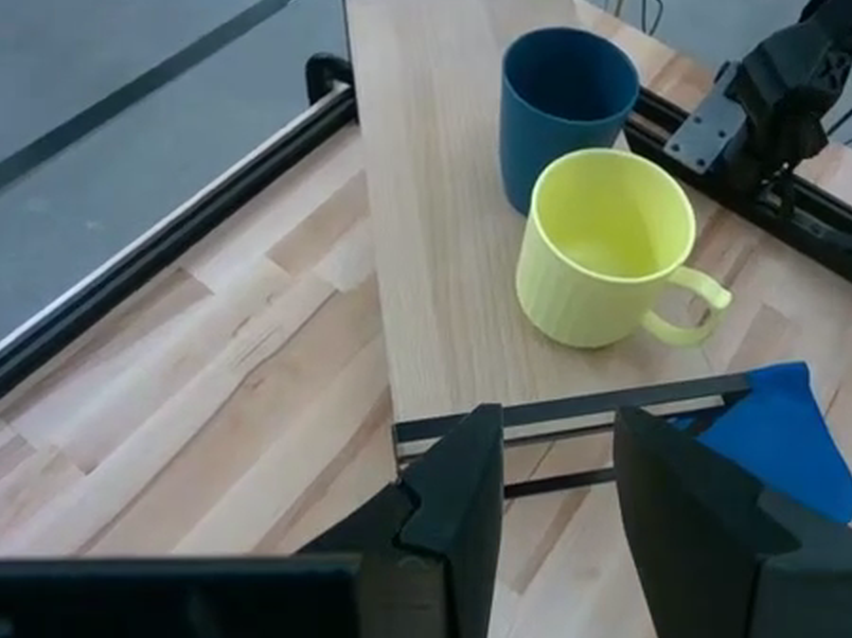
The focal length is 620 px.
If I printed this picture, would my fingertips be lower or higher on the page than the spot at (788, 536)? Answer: Higher
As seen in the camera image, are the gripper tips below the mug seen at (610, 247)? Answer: Yes
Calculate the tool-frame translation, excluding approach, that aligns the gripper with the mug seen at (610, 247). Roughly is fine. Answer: 5 centimeters to the right, then 3 centimeters down
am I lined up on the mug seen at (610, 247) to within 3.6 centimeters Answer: No
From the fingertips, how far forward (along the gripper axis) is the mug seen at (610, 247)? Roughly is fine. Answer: 28 centimeters
